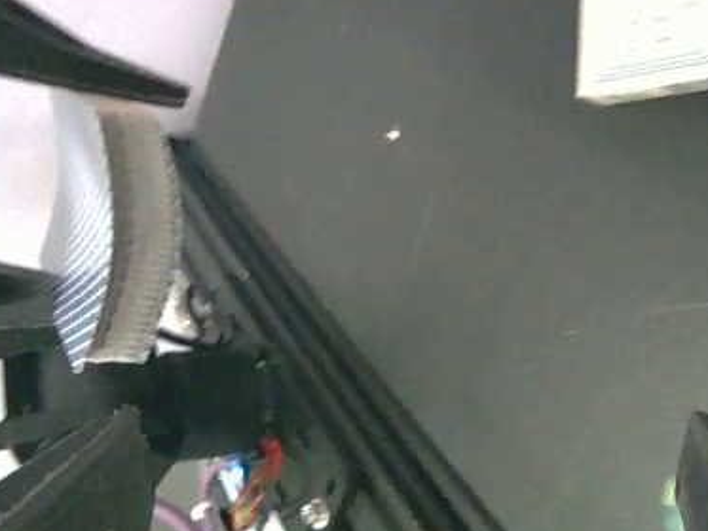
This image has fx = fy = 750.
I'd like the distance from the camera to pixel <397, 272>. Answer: Approximately 38.5 centimeters
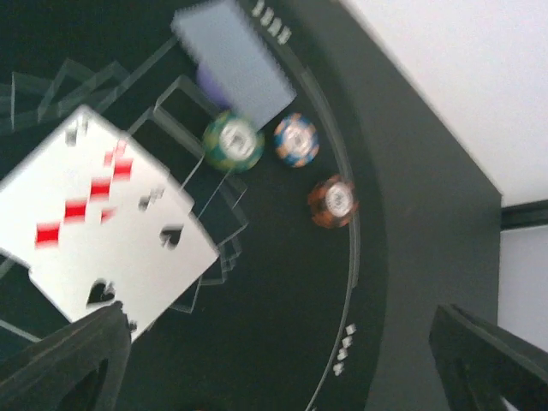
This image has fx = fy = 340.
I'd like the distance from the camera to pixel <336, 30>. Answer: Approximately 35.9 centimeters
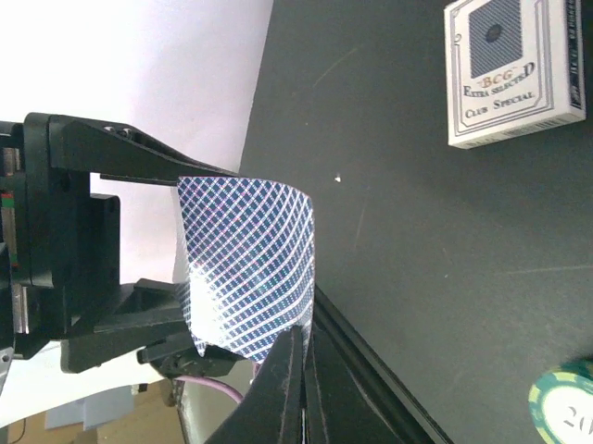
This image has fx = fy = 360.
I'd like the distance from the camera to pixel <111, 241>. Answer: Approximately 18.9 centimeters
